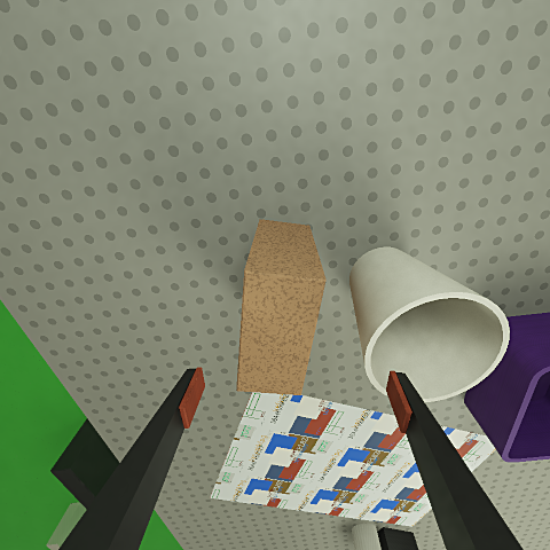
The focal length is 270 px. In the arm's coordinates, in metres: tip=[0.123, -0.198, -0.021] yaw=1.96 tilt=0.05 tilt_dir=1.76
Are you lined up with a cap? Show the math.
Cap: at (366, 537)
Where the gripper would land: (294, 354)
Offset right in the image ≈ 0.105 m
Offset up in the image ≈ -0.394 m
Image right, in the arm's axes = (cos(yaw), sin(yaw)) = (cos(1.96), sin(1.96)) = (-0.379, 0.925)
Image up, in the arm's axes = (-sin(yaw), cos(yaw)) = (-0.925, -0.379)
Move = offset right × image right + offset up × image up = 0.105 × (-0.379, 0.925) + (-0.394) × (-0.925, -0.379) = (0.325, 0.246) m
Target = tip + move = (0.123, -0.198) + (0.325, 0.246) = (0.448, 0.048) m
Distance to move = √(0.325² + 0.246²) = 0.408 m
Lined up (within 0.02 m)? 0.408 ≥ 0.02, so no
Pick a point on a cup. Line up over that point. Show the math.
Cup: at (426, 332)
Where the gripper would land: (294, 354)
Offset right in the image ≈ 0.090 m
Offset up in the image ≈ -0.018 m (as if seen from straight overhead; perspective puts the point's pixel above the landing spot)
Image right, in the arm's axes = (cos(yaw), sin(yaw)) = (cos(1.96), sin(1.96)) = (-0.379, 0.925)
Image up, in the arm's axes = (-sin(yaw), cos(yaw)) = (-0.925, -0.379)
Move = offset right × image right + offset up × image up = 0.090 × (-0.379, 0.925) + (-0.018) × (-0.925, -0.379) = (-0.017, 0.090) m
Target = tip + move = (0.123, -0.198) + (-0.017, 0.090) = (0.106, -0.108) m
Distance to move = √((-0.017)² + 0.090²) = 0.092 m
Lined up before the move (within 0.02 m)? 0.092 ≥ 0.02, so no
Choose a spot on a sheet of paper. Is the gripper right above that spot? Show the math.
Sheet of paper: at (330, 460)
Where the gripper would land: (294, 354)
Offset right in the image ≈ 0.048 m
Offset up in the image ≈ -0.239 m
Image right, in the arm's axes = (cos(yaw), sin(yaw)) = (cos(1.96), sin(1.96)) = (-0.379, 0.925)
Image up, in the arm's axes = (-sin(yaw), cos(yaw)) = (-0.925, -0.379)
Move = offset right × image right + offset up × image up = 0.048 × (-0.379, 0.925) + (-0.239) × (-0.925, -0.379) = (0.203, 0.135) m
Target = tip + move = (0.123, -0.198) + (0.203, 0.135) = (0.326, -0.063) m
Distance to move = √(0.203² + 0.135²) = 0.244 m
Lined up (within 0.02 m)? 0.244 ≥ 0.02, so no
